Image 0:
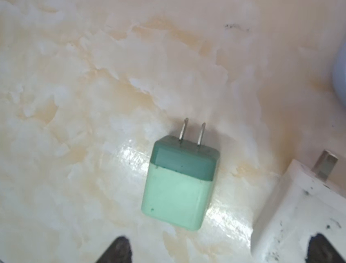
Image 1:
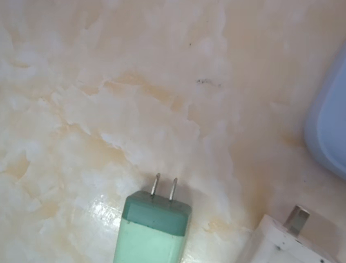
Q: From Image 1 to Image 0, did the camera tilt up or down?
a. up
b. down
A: b.
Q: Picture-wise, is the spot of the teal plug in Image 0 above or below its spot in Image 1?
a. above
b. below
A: a.
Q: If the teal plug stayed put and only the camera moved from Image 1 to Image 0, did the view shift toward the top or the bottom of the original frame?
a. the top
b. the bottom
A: b.
